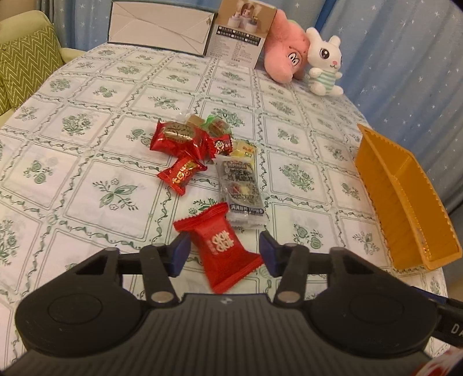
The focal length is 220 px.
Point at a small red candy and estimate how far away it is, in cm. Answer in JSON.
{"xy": [172, 137], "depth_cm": 22.1}
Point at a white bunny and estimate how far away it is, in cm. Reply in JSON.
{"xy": [323, 55], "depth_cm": 44.3}
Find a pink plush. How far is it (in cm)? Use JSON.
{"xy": [286, 44], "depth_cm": 46.6}
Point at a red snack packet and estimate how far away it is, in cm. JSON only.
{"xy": [227, 263], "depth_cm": 16.1}
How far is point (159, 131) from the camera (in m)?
0.227
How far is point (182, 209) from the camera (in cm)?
20.0
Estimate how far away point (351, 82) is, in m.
0.702
